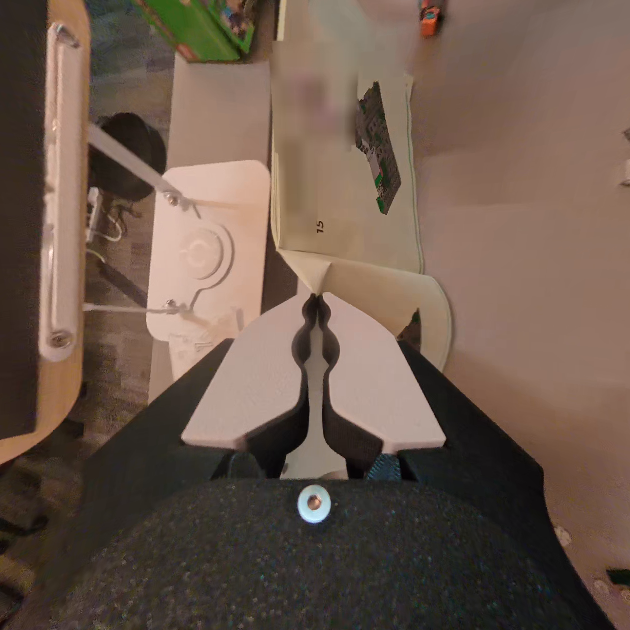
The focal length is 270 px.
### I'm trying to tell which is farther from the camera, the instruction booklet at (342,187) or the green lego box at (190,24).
green lego box

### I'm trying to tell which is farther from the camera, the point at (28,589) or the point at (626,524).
point at (28,589)

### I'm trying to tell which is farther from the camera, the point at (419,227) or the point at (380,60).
point at (419,227)

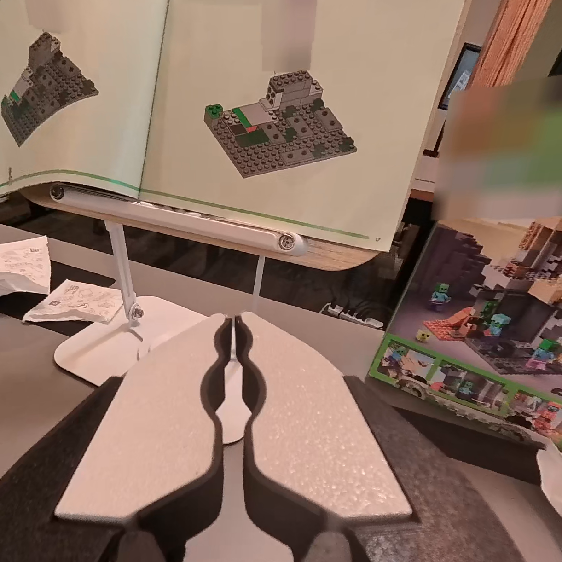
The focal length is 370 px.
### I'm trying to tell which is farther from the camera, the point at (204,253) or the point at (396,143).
point at (204,253)

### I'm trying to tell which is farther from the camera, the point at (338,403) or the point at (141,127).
point at (141,127)

